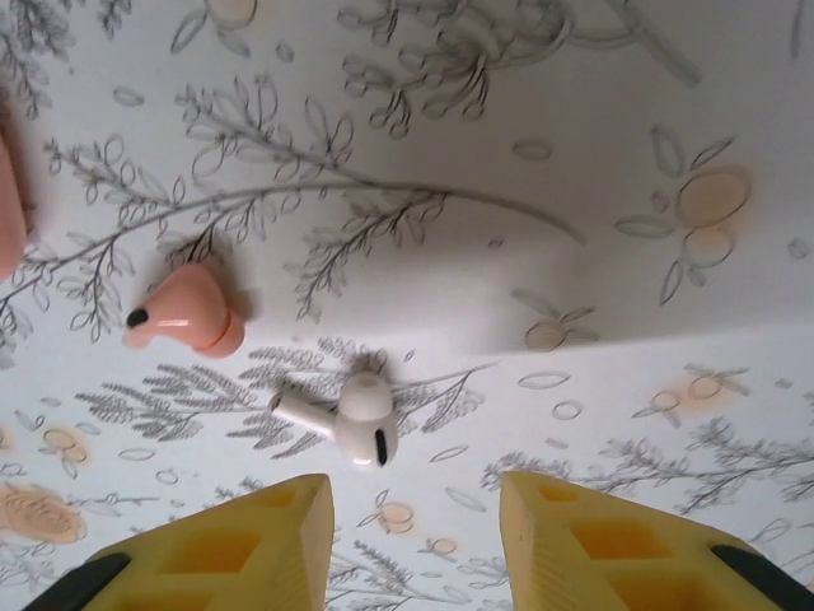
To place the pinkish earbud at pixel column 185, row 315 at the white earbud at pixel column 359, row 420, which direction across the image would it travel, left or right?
right
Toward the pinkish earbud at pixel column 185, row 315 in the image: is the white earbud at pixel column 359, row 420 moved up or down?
up
